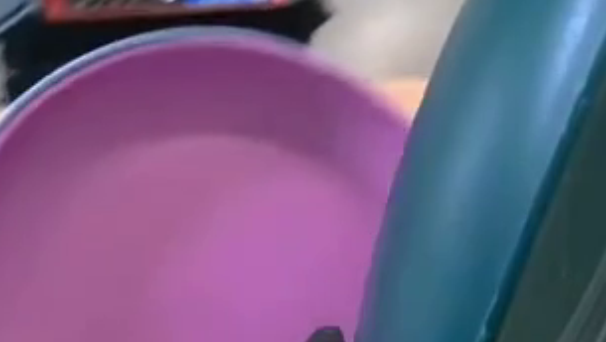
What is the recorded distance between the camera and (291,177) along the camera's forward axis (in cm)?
27.6

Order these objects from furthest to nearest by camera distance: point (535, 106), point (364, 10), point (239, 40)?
point (364, 10)
point (239, 40)
point (535, 106)

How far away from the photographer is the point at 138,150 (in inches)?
9.97

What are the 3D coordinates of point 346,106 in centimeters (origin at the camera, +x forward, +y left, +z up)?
(27.5, -1.8, 2.6)

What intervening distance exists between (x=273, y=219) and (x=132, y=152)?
0.062 meters

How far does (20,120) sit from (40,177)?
2.1 centimetres

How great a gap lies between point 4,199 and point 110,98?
54 mm

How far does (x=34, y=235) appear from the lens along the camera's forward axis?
0.227 m

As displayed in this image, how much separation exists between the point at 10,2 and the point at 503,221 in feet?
3.407

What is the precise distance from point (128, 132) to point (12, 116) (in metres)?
0.042

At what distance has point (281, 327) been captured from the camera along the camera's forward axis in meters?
0.257

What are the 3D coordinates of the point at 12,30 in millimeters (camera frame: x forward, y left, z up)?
(959, 418, 199)

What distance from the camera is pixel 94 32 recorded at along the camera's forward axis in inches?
38.69

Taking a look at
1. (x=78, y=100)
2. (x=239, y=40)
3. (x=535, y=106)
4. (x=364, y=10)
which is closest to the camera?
(x=535, y=106)

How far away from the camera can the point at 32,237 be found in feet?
0.743

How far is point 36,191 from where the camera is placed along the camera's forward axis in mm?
230

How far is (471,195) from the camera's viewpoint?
0.066 m

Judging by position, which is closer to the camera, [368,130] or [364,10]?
[368,130]

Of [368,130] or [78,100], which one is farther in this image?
[368,130]

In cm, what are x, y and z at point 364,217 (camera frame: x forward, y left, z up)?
(28.2, -2.7, -2.1)

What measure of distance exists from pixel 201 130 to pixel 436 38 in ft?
4.985

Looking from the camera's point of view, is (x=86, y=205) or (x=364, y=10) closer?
(x=86, y=205)

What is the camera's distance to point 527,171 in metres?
0.063
